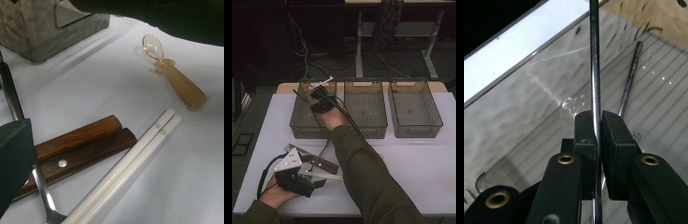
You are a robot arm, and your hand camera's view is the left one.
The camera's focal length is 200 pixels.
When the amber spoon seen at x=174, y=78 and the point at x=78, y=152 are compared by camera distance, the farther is the amber spoon seen at x=174, y=78.
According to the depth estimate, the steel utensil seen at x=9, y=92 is 0.159 metres from the camera.
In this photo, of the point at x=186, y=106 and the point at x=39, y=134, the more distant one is the point at x=186, y=106.
